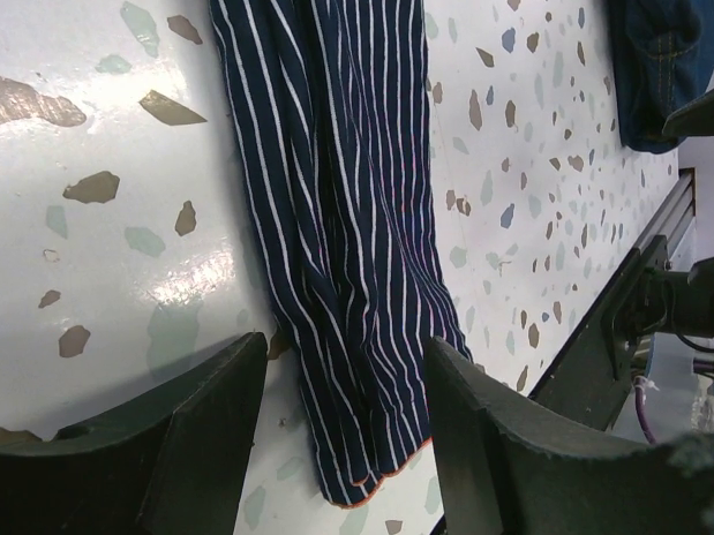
Of the spot at pixel <297, 61> and the spot at pixel <194, 500>, the shallower in depth is the spot at pixel <194, 500>.
In this image, the depth of the spot at pixel <390, 226> is roughly 16.1 cm.
The distance between the lens and the spot at pixel <342, 14> is 15.1 cm.
Relative to the camera, the spot at pixel <25, 50> sits at a depth of 10.7 cm.
Measured in 3D, the distance from the spot at pixel <390, 226> to the spot at pixel <25, 50> is 11.1 cm.
Of the spot at pixel <47, 408> and the spot at pixel <594, 168>, the one with the larger depth is the spot at pixel <594, 168>.
Measured in 3D, the distance from the spot at pixel <297, 61> to the spot at pixel <342, 14> is 3.7 cm.
The spot at pixel <594, 168> and the spot at pixel <47, 408> sit about 39.4 cm from each other.
